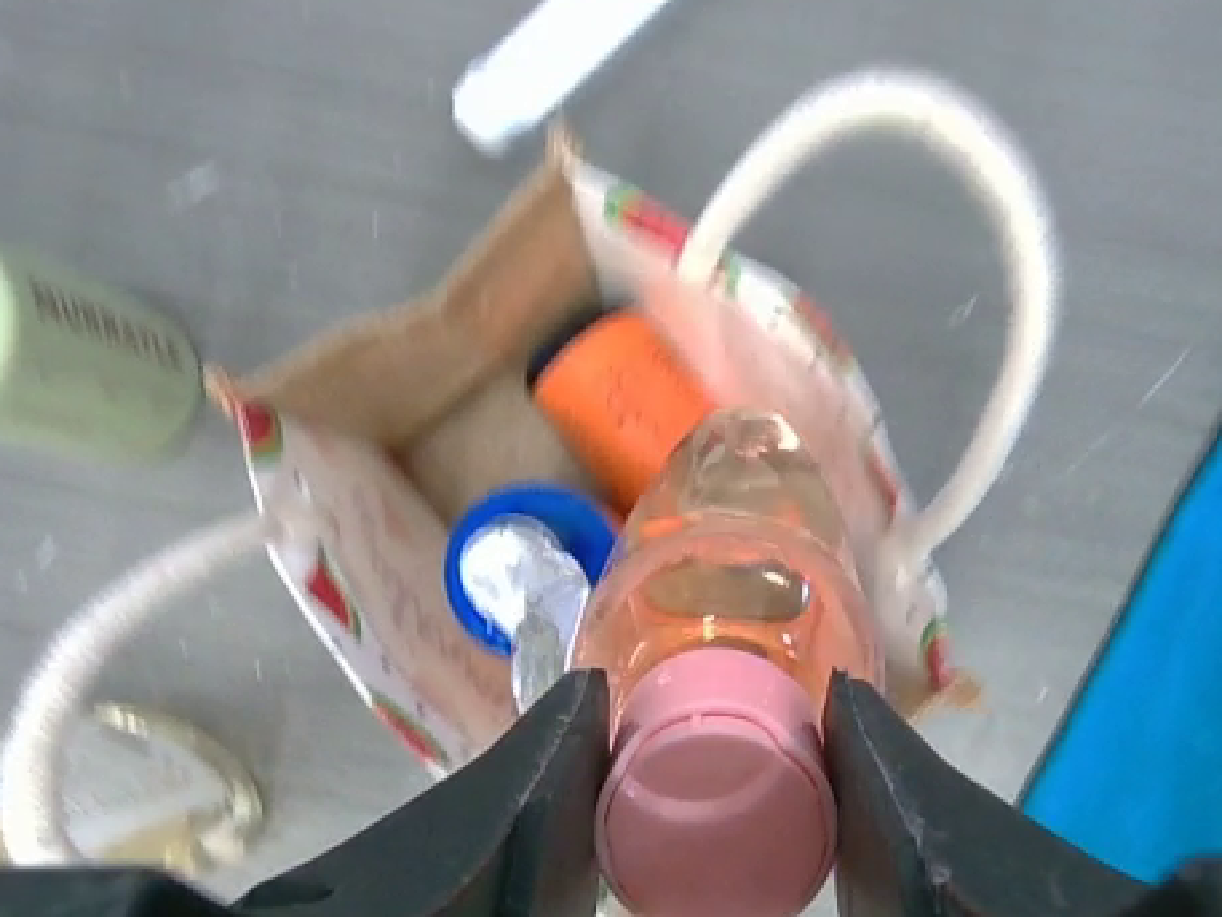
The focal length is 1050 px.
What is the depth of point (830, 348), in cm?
32.3
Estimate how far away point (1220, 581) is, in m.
0.447
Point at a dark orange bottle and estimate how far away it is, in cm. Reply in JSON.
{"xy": [635, 399], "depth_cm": 40.3}
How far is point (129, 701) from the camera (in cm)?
46.1
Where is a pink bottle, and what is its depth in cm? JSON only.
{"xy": [725, 573], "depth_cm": 16.1}
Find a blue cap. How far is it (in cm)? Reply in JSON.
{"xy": [520, 565], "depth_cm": 27.7}
